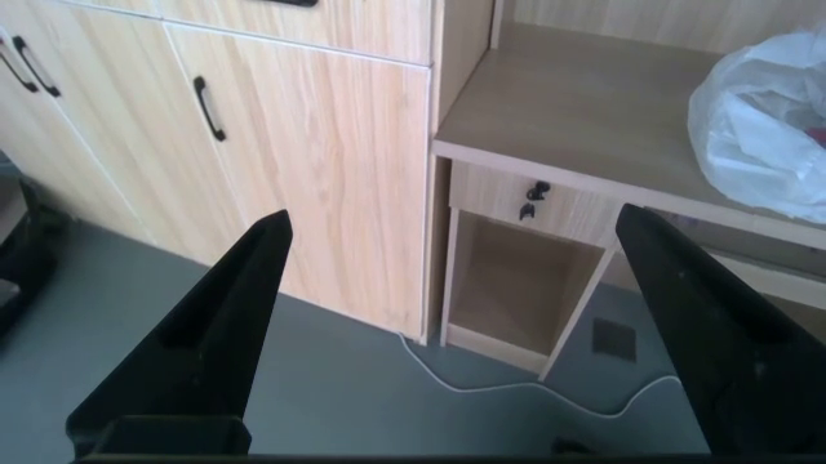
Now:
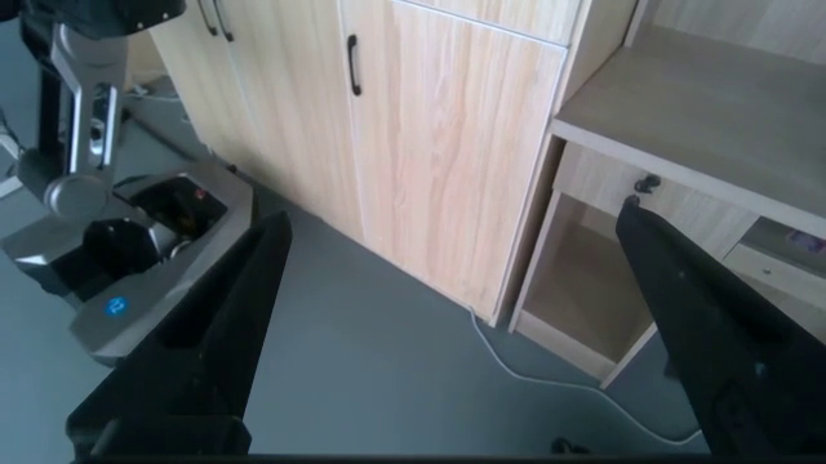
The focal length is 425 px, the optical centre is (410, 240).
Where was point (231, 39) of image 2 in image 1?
[57, 94]
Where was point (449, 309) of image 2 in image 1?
[377, 338]
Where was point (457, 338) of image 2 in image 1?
[391, 366]
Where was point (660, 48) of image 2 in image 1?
[525, 45]
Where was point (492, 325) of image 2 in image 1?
[423, 343]
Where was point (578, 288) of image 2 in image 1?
[499, 287]
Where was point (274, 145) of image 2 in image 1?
[144, 202]
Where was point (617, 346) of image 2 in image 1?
[547, 341]
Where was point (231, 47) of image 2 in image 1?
[60, 102]
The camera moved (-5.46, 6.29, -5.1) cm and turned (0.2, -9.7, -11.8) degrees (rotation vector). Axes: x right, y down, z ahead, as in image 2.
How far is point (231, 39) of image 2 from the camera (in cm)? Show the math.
Match in image 1: (57, 94)
Lens distortion: small
Without the rotation = (57, 94) rotated by (-0.2, 9.7, 11.8) degrees = (196, 56)
Parallax in x = 196 - 231 = -35 px
Pixels from centre = 196 - 410 = -214 px
Depth = (focal length * move right - pixels from centre * move ahead) / parallax = (425 * (-5.46) - (-214) * (-5.1)) / (-35) = (-2320.5 - 1091.4) / (-35) = -3411.9 / (-35) = 97.5 cm
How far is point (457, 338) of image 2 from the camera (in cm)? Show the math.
Match in image 1: (391, 366)
Lens distortion: small
Without the rotation = (391, 366) rotated by (-0.2, 9.7, 11.8) degrees = (437, 369)
Parallax in y = 369 - 338 = 31 px
Pixels from centre = 369 - 240 = 129 px
Depth = (focal length * move down - pixels from centre * move ahead) / parallax = (425 * 6.29 - 129 * (-5.1)) / 31 = (2673.25 - (-657.9)) / 31 = 3331.15 / 31 = 107.5 cm
